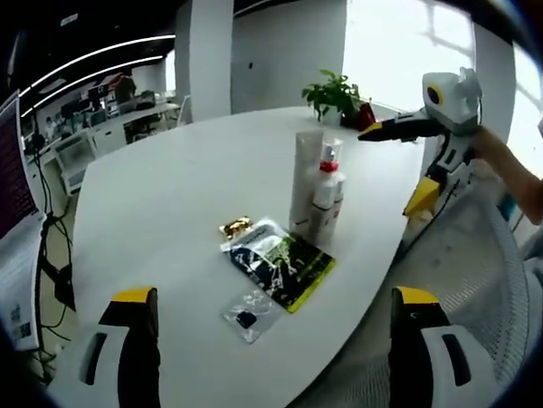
Measured from the camera, the gold packet at (238, 226) is 357 mm away.
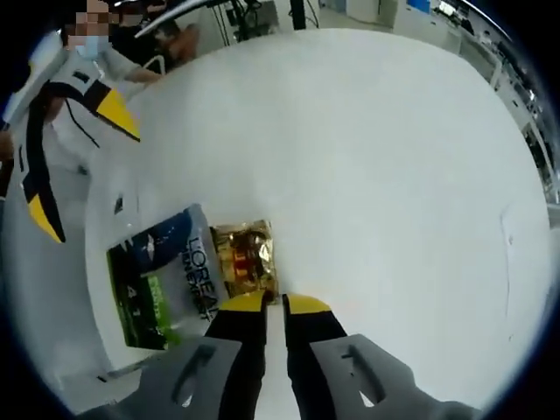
Measured from the camera, the gold sachet at (248, 255) is 130 mm away.
